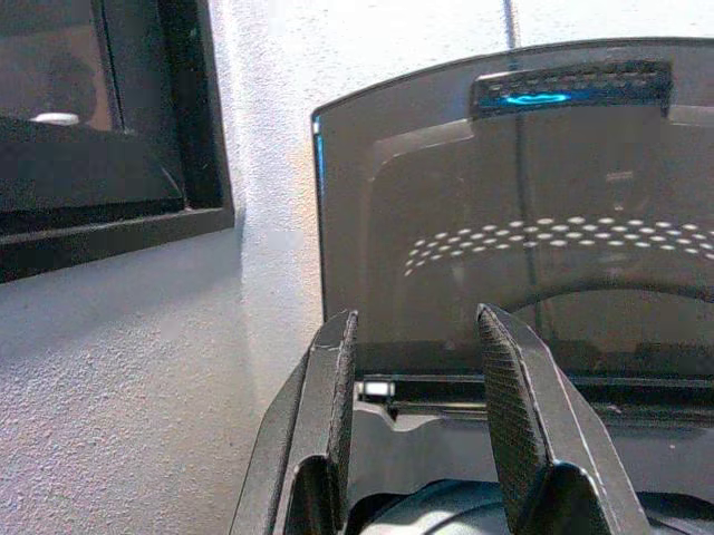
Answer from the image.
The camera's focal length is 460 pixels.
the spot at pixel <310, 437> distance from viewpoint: 72 mm
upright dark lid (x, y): <502, 224>
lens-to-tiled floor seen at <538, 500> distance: no tiled floor in this image
